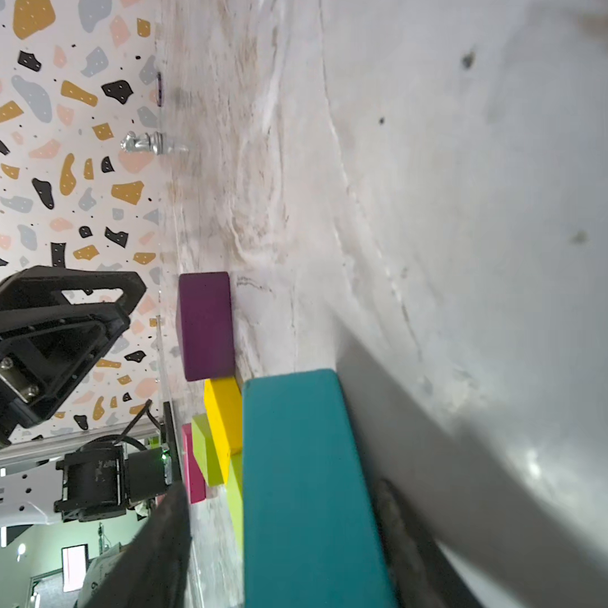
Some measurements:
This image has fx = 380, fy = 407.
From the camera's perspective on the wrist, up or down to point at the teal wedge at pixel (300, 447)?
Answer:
Up.
